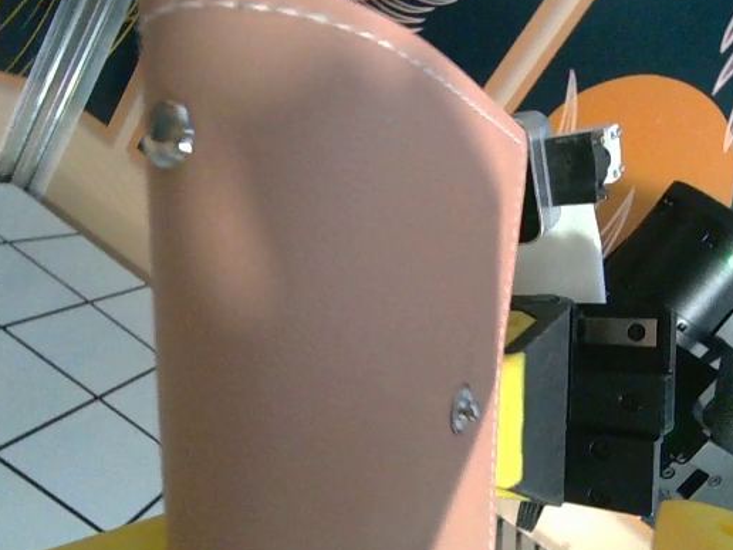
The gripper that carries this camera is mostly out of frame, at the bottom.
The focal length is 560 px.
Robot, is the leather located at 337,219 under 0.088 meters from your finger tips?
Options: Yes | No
Yes
